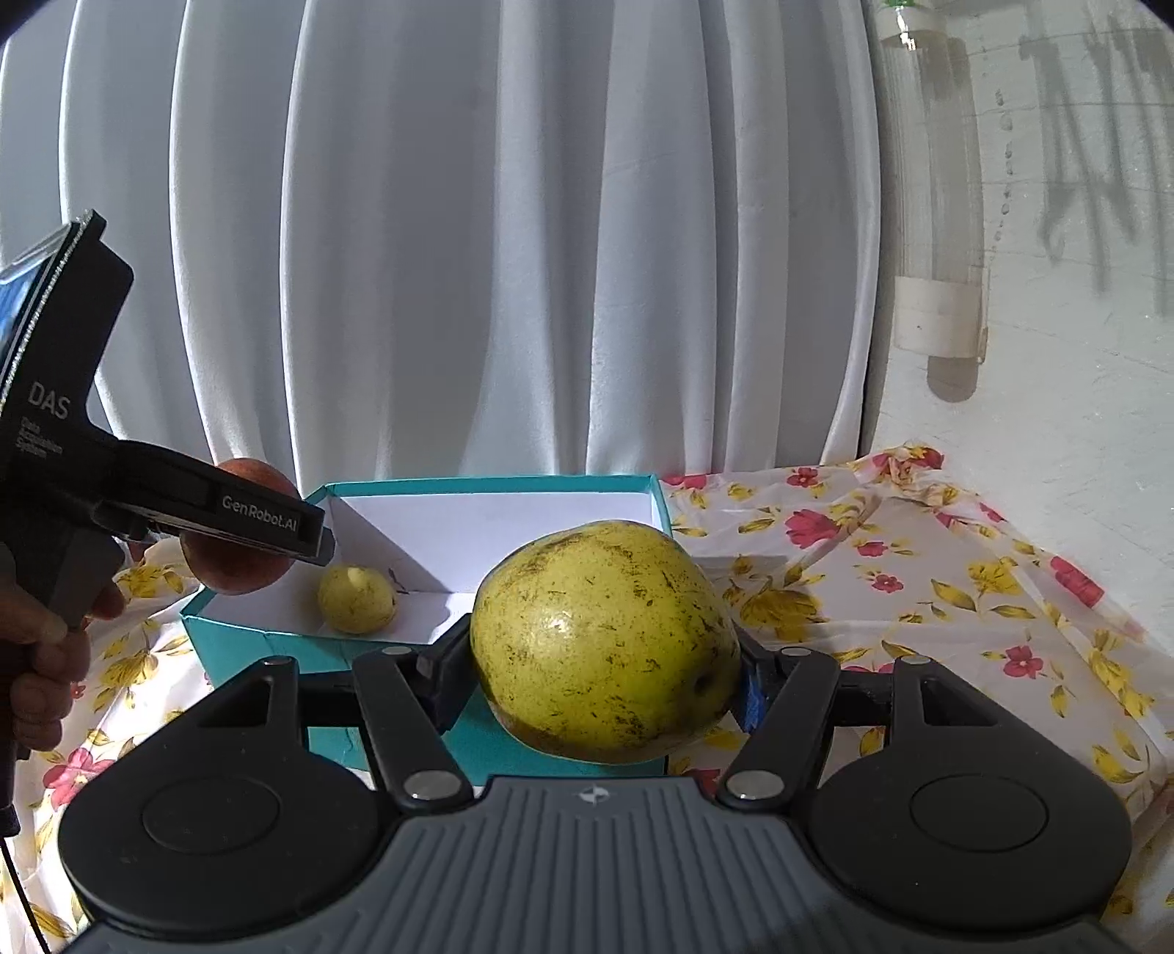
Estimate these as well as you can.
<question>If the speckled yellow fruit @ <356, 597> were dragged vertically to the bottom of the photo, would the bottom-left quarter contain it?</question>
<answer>yes</answer>
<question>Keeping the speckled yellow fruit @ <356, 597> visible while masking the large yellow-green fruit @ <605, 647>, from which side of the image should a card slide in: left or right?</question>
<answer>right</answer>
